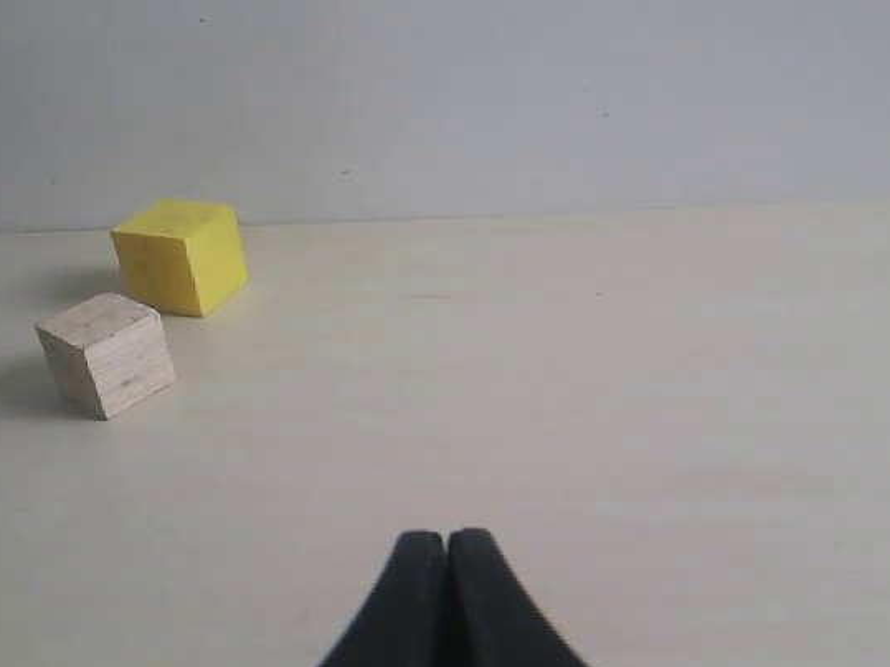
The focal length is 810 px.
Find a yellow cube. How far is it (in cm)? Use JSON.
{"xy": [182, 260], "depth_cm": 54.7}
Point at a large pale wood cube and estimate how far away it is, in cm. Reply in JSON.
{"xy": [104, 345], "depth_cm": 45.6}
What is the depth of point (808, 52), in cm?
60.0
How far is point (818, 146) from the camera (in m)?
0.639
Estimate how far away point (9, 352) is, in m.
0.547
